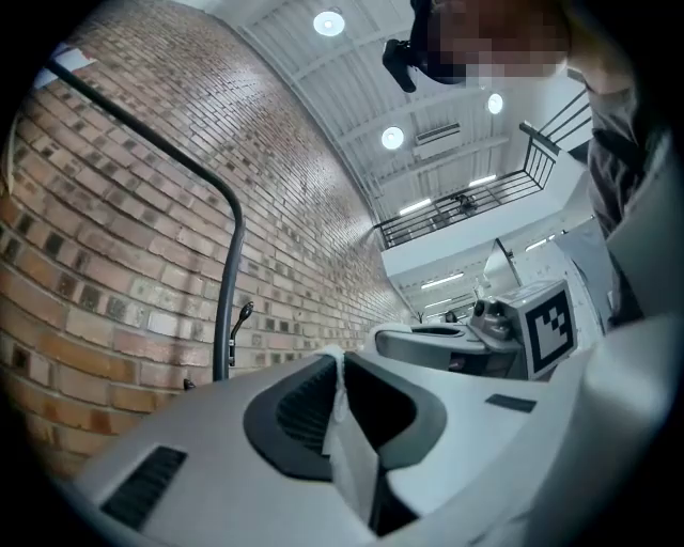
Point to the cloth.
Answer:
(345,427)

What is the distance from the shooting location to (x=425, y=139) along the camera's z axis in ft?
11.82

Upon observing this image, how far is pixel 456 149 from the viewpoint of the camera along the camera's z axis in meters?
3.80

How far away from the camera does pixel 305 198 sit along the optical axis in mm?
1122

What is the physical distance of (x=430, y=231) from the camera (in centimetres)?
341.2

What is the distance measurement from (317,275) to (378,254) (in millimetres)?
2523

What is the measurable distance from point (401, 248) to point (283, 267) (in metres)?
3.24

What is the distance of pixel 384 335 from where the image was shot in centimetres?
14.8

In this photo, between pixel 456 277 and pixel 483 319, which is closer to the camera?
pixel 483 319

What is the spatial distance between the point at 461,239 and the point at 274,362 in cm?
374.9

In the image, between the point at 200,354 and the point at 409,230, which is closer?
the point at 200,354

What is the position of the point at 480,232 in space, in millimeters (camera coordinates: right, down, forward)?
(2918, -767, 2715)

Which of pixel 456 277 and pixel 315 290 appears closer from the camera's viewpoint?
pixel 315 290

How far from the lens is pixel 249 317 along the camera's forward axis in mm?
478

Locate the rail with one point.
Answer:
(160, 139)

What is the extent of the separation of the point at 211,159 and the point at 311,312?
823 mm

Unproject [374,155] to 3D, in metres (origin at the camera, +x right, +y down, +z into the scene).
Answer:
(0.998, -3.375, 4.159)

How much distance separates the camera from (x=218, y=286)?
41.5cm

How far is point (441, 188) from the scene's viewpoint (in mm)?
5152
